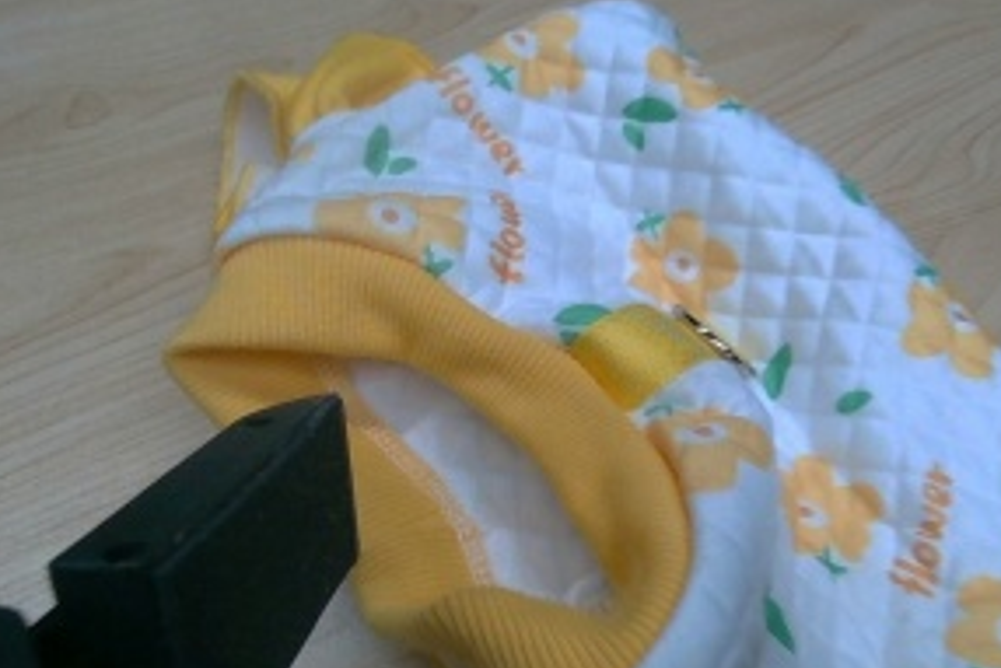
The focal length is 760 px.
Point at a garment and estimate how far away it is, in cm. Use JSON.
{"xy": [691, 536], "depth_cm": 12.2}
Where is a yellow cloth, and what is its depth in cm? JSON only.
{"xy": [285, 323], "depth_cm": 14.5}
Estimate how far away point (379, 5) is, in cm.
25.6
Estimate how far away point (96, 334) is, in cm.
17.7
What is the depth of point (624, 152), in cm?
19.5
